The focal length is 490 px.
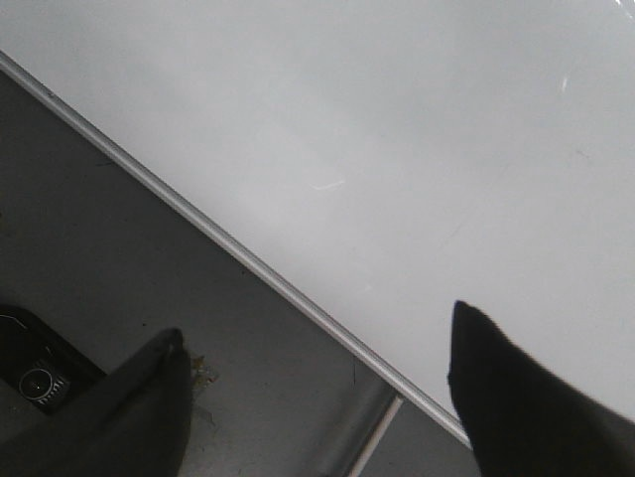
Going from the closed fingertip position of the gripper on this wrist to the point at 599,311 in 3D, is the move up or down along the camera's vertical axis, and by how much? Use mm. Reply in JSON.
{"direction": "down", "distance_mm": 28}

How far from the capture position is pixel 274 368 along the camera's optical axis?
1.14m

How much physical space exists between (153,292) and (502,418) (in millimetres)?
1107

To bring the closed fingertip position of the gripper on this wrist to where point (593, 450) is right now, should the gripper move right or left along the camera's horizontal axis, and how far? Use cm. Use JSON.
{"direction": "right", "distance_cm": 3.3}

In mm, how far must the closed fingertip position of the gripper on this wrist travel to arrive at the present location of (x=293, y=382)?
1077

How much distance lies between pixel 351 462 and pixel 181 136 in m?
0.89

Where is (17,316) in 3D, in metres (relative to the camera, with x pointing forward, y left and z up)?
(0.949, 0.572, -0.172)

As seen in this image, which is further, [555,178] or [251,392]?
[251,392]

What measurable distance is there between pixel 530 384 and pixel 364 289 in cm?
34.1

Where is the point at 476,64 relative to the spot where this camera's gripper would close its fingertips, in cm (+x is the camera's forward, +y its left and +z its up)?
(19.1, -9.8, 13.4)

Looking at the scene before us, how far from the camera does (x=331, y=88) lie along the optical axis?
1.157 ft

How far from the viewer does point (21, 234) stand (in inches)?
42.57

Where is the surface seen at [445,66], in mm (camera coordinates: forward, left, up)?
(315, -84, 103)

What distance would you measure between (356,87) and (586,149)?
0.15 m

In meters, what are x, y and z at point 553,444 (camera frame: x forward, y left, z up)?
(0.071, -0.034, -0.031)

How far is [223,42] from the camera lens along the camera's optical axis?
37.0cm

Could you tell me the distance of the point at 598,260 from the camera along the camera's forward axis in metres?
0.33

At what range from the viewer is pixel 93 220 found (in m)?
1.13

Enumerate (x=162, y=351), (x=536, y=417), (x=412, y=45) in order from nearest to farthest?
(x=536, y=417), (x=162, y=351), (x=412, y=45)

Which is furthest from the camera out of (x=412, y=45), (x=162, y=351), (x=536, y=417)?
(x=412, y=45)

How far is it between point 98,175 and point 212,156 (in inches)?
33.86

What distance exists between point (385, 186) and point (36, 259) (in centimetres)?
96.6

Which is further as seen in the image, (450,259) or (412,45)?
(450,259)

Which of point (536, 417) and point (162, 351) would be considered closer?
point (536, 417)

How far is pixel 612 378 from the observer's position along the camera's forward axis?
36.7 cm

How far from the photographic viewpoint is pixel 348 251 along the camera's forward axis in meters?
0.41

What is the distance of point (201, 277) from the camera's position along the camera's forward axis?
45.37 inches
